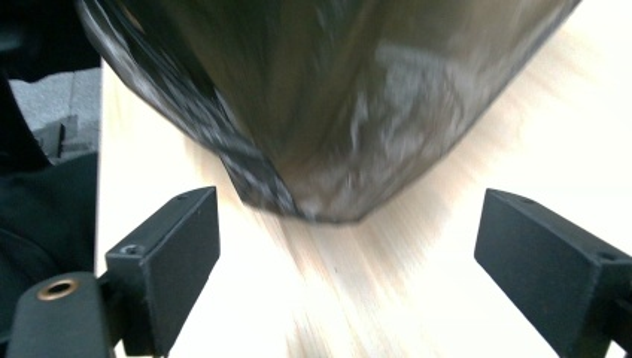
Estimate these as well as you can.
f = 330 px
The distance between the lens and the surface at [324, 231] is 0.16 m.
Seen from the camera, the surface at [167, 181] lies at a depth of 0.19 m.
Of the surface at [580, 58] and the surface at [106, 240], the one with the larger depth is the surface at [580, 58].
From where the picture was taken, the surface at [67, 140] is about 1.20 m away.
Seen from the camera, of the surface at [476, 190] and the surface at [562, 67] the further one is the surface at [562, 67].
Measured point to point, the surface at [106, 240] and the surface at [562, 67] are 0.30 m apart.
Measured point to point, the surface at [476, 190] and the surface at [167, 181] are 0.17 m apart.
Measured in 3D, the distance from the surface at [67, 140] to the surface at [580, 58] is 1.47 m.
